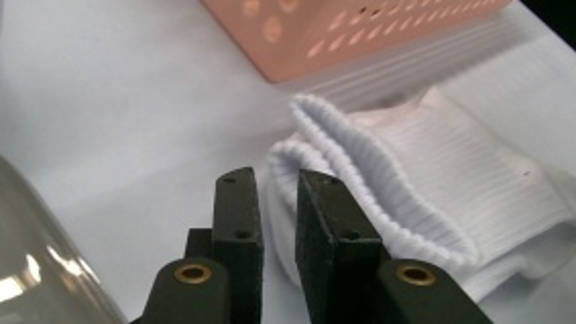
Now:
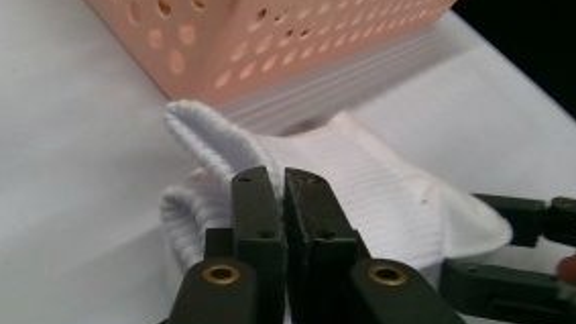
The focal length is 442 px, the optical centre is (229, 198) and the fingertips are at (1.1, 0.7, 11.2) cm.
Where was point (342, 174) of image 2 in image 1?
[443, 151]
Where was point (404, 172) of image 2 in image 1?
[500, 149]
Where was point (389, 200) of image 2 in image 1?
[490, 177]
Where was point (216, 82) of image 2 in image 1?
[309, 51]
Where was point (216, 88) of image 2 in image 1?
[308, 57]
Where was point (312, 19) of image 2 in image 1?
out of view
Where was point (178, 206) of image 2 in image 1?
[288, 162]
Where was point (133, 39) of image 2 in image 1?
[225, 8]
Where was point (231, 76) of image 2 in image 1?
[321, 47]
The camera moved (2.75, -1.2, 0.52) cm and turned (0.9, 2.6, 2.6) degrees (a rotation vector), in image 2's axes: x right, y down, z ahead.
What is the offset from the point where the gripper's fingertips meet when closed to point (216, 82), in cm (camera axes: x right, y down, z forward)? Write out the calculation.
Match in image 1: (309, 51)
Lens distortion: small
With the camera's turn undone = (309, 51) rotated by (-0.9, -2.6, -2.6) degrees = (282, 57)
Disparity in x = 282 − 216 = 66 px
Pixels from centre = 282 − 229 = 53 px
Depth = (focal length × move right − pixels from centre × move ahead) / disparity = (442 × 2.75 − 53 × 0.52) / 66 = (1215.5 − 27.56) / 66 = 1187.94 / 66 = 18.0 cm
Right of the camera = (x − centre x) × depth / focal length = (216 − 229) × 18.0 / 442 = -0.5 cm
Down from the camera = (y − centre y) × depth / focal length = (82 − 198) × 18.0 / 442 = -4.7 cm
From the fingertips = (right, down, depth) − fingertips = (-0.5, -4.7, 18.0) − (1.1, 0.7, 11.2) = (-1.6, -5.4, 6.8) cm
If I closed now, would that point be between the fingertips? no
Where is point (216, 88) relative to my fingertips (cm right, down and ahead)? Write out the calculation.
Match in image 1: (308, 57)
Lens distortion: small
With the camera's turn undone = (308, 57) rotated by (-0.9, -2.6, -2.6) degrees = (281, 63)
Disparity in x = 281 − 216 = 65 px
Pixels from centre = 281 − 229 = 52 px
Depth = (focal length × move right − pixels from centre × move ahead) / disparity = (442 × 2.75 − 52 × 0.52) / 65 = (1215.5 − 27.04) / 65 = 1188.46 / 65 = 18.3 cm
Right of the camera = (x − centre x) × depth / focal length = (216 − 229) × 18.3 / 442 = -0.5 cm
Down from the camera = (y − centre y) × depth / focal length = (88 − 198) × 18.3 / 442 = -4.6 cm
From the fingertips = (right, down, depth) − fingertips = (-0.5, -4.6, 18.3) − (1.1, 0.7, 11.2) = (-1.6, -5.3, 7.1) cm
If I closed now, would that point be between the fingertips? no
